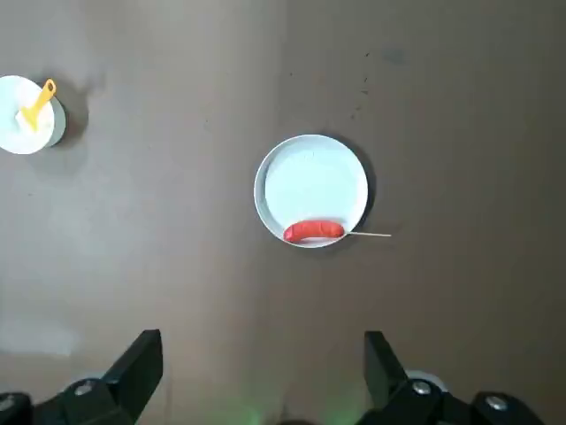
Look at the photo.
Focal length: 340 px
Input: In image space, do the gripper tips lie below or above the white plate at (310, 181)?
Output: In the camera image, the gripper tips are below the white plate at (310, 181).
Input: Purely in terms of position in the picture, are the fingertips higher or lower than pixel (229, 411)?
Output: The fingertips are higher in the picture.
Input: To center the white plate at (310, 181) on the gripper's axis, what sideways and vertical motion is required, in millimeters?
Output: To line the gripper up with the white plate at (310, 181) in its own frame, it should move 51 mm to the right and 61 mm up.
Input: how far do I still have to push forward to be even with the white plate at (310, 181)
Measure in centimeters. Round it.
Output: 42 cm more.
